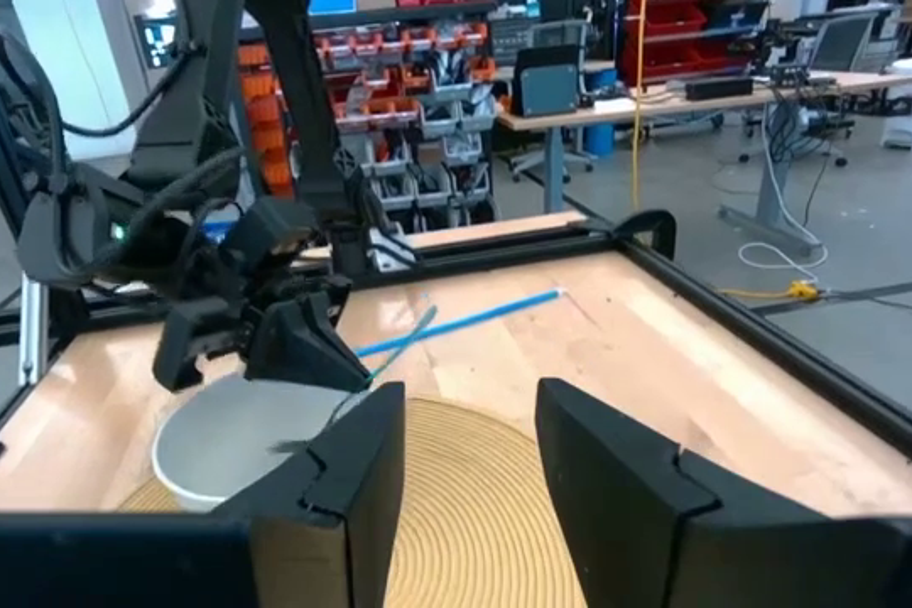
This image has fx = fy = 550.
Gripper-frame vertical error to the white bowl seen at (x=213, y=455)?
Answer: down by 0.194 m
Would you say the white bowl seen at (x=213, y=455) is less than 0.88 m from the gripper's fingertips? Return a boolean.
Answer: true
